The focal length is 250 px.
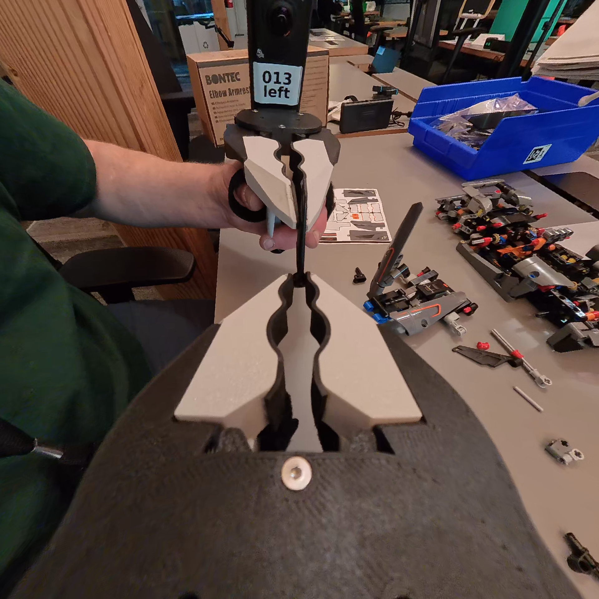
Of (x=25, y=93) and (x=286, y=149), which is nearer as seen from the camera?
(x=286, y=149)

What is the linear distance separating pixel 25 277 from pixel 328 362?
248 millimetres

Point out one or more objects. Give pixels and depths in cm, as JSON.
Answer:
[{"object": "larger car chassis", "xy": [518, 240], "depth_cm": 31.6}, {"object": "sticker sheet", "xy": [356, 217], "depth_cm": 40.6}, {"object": "chair armrest", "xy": [129, 265], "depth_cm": 43.0}, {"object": "axle", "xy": [505, 343], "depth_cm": 25.2}, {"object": "blue bin", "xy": [505, 129], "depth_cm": 40.0}, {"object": "black wedge", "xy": [487, 359], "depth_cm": 24.3}]

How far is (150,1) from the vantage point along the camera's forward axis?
3842 mm

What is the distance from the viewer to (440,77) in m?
2.025

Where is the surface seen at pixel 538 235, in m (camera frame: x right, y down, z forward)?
(0.318, -0.085, 0.335)

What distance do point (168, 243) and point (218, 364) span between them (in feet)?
2.254

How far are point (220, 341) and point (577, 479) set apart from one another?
279 millimetres

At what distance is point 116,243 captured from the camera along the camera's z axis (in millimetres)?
1547

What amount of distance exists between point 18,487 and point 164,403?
0.568 ft

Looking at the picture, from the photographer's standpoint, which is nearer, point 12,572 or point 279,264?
point 12,572

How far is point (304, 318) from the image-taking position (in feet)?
0.931

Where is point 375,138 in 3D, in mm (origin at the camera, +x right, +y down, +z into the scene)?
(186, -393, 615)

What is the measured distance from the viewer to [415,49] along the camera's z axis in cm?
206.8

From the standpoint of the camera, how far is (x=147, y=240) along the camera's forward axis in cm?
64.4

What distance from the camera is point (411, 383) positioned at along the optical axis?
0.072 m

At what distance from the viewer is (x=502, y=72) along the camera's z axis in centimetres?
78.6

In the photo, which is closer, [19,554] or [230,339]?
[230,339]
